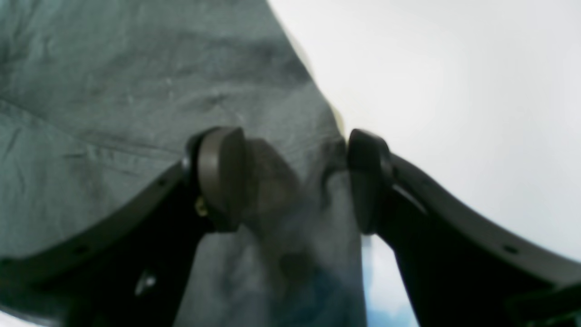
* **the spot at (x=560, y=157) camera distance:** 11.2 cm
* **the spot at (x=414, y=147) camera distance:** 11.8 cm
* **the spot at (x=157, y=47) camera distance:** 11.5 cm
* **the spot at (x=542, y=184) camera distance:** 11.4 cm
